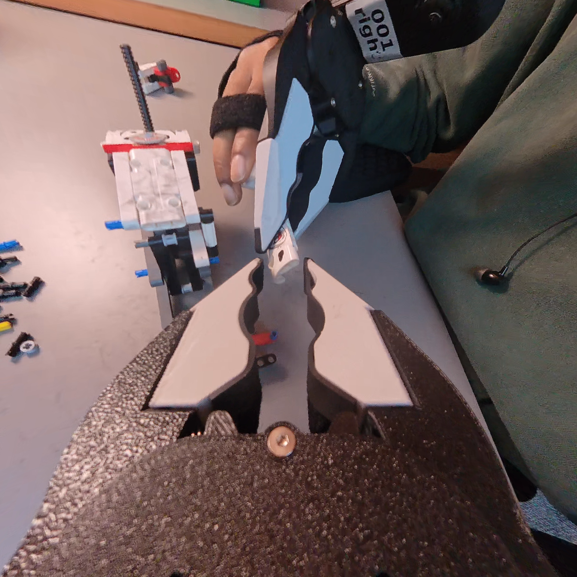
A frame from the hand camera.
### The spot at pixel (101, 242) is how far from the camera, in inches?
8 inches.

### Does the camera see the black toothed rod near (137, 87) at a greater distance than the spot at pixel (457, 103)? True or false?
False.

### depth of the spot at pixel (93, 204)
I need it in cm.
23 centimetres.

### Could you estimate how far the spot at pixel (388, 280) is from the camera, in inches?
10 inches.

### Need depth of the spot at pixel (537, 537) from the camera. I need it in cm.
17 centimetres.

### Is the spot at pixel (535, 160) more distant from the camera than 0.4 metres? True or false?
False.

